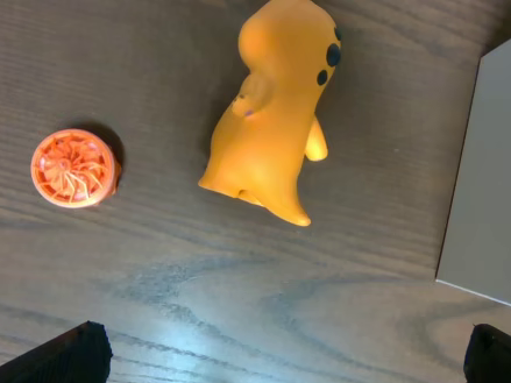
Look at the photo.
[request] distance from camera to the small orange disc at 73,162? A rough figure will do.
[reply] Roughly 0.24 meters.
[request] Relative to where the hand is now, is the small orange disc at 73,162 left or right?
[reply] Looks like left.
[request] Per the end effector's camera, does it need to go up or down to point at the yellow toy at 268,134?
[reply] Head up to aim at the yellow toy at 268,134.
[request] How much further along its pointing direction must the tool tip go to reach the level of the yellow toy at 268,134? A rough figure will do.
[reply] Close to 0.15 meters.
